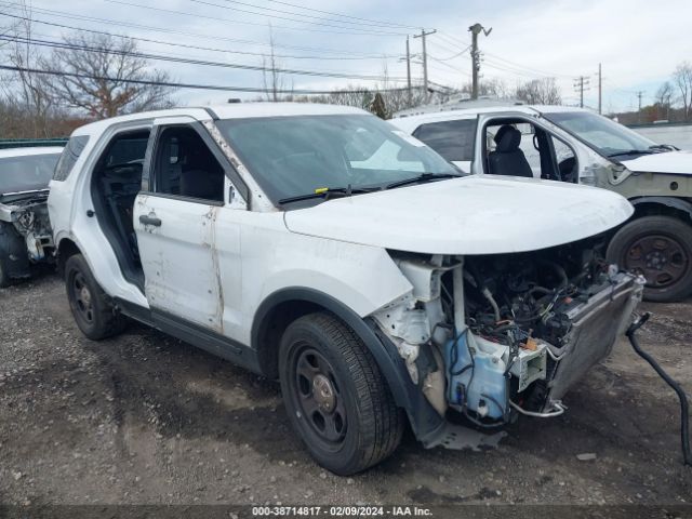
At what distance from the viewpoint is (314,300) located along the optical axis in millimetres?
2811

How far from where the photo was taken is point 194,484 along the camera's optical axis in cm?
304

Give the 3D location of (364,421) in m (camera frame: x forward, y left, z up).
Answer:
(2.70, -0.09, -0.79)

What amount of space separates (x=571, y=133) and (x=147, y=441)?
508cm

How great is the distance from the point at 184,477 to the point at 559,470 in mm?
2059

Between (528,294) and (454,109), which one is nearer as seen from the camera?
(528,294)

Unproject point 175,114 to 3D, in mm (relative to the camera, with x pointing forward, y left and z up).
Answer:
(3867, 1190, 1016)

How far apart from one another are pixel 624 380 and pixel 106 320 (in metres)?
4.33

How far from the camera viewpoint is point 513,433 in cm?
332

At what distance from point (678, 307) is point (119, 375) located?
5.18m

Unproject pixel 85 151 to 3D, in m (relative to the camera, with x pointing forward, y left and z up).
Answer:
(4.88, 2.29, 0.95)

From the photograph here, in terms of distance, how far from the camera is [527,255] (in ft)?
10.0

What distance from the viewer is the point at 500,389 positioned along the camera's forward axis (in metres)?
2.47

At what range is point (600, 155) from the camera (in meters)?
5.73

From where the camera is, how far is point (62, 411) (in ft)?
13.1

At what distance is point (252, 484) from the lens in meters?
3.00

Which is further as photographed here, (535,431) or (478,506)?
(535,431)

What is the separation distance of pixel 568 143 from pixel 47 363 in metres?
5.55

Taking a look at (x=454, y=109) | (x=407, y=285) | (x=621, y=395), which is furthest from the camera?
(x=454, y=109)

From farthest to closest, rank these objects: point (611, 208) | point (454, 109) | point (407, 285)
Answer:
point (454, 109)
point (611, 208)
point (407, 285)

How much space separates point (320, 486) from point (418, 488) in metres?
0.52

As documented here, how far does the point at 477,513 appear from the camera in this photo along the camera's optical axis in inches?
105
